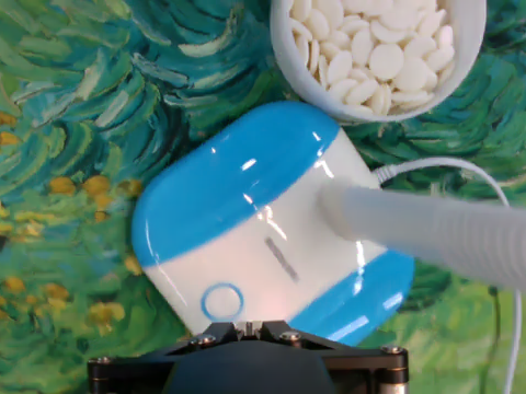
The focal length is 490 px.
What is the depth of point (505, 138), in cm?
36.7
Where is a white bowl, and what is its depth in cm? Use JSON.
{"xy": [471, 38], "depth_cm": 30.8}
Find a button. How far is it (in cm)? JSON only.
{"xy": [223, 299], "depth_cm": 31.5}
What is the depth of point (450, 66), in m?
0.312
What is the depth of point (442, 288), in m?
0.369
